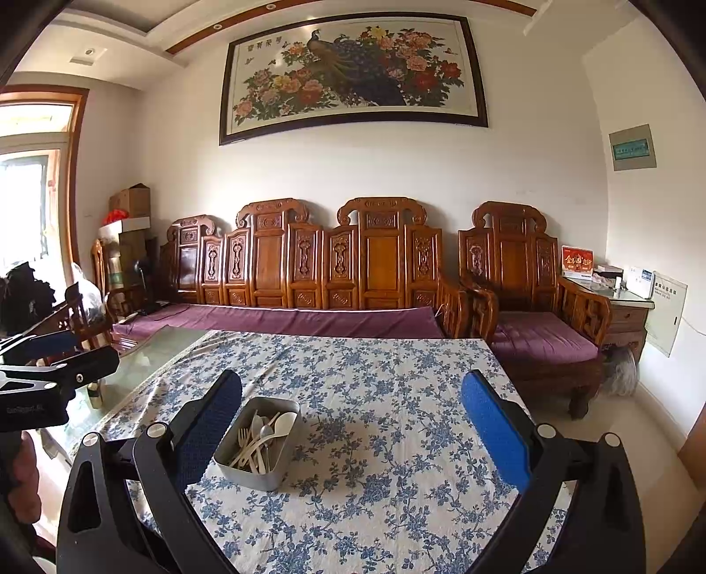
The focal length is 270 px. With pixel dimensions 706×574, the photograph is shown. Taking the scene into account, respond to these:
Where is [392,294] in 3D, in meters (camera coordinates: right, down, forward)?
(0.230, -0.020, 1.541)

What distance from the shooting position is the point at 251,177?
63.39 inches

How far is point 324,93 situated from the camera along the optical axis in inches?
53.78

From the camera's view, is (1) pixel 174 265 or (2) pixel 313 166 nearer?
(2) pixel 313 166

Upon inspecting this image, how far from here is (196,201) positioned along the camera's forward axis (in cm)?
170.8

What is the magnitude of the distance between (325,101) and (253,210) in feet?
2.81

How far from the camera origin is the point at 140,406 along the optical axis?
20.51 inches

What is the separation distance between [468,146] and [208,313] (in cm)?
191.7

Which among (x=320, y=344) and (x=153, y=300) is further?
(x=153, y=300)

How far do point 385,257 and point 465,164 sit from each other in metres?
0.77

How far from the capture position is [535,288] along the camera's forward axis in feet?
4.54

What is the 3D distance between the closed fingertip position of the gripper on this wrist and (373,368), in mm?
658

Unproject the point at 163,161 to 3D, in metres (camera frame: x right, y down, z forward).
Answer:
(-1.569, -1.136, 1.652)

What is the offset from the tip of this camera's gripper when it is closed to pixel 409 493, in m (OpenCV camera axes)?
(0.095, 0.289, 0.231)

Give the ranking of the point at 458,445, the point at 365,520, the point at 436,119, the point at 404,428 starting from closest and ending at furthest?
the point at 365,520
the point at 458,445
the point at 404,428
the point at 436,119

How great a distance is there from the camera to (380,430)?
52.1 centimetres

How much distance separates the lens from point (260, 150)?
1.55 metres

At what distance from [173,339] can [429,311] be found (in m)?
1.27

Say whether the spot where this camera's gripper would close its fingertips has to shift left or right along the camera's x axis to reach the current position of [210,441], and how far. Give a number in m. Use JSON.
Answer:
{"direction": "left", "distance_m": 0.053}

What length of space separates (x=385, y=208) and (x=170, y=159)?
1780mm

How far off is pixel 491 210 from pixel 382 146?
2.477 feet

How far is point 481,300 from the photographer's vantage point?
103.8cm

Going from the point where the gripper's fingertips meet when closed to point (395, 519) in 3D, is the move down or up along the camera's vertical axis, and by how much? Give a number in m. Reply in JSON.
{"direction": "down", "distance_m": 0.304}

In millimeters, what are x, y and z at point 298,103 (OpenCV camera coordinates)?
(-343, -1254, 1407)

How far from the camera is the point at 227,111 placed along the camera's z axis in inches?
57.72

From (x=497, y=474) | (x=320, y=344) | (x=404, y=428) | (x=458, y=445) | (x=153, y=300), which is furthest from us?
(x=153, y=300)

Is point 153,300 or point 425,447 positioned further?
point 153,300
